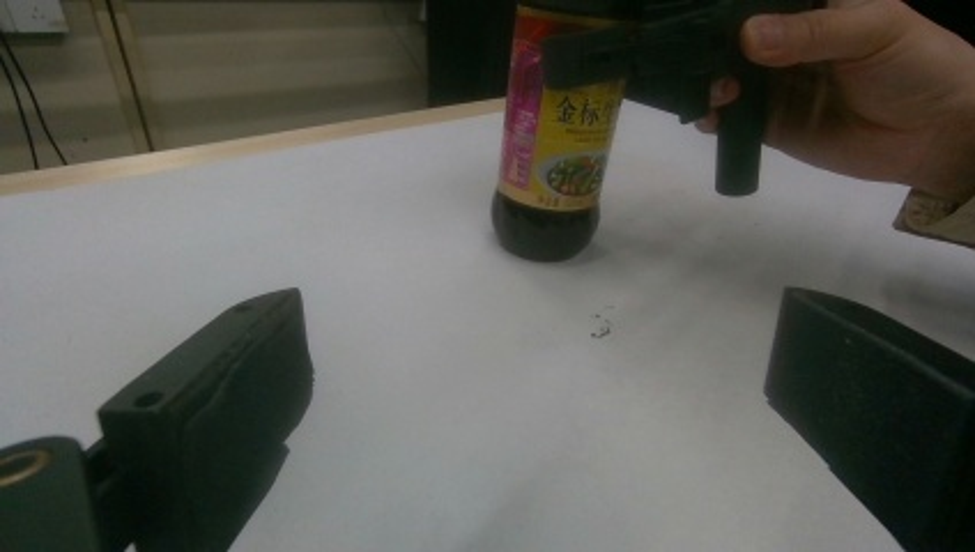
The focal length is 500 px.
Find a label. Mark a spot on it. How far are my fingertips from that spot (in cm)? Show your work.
Where the fingertips would meet: pixel (530, 309), depth: about 11.4 cm
Label: pixel (559, 120), depth: about 24.7 cm
Forward = object depth - fingertip depth = 24.7 - 11.4 = 13.3 cm
Right of the fingertips: about 2.6 cm
Down from the fingertips: about -8.4 cm
Straight-line distance = sqrt(forward^2 + right^2 + down^2) = sqrt(13.3^2 + 2.6^2 + (-8.4)^2) = 15.9 cm
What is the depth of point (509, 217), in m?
0.285
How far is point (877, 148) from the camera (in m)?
0.244
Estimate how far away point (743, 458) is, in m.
0.190
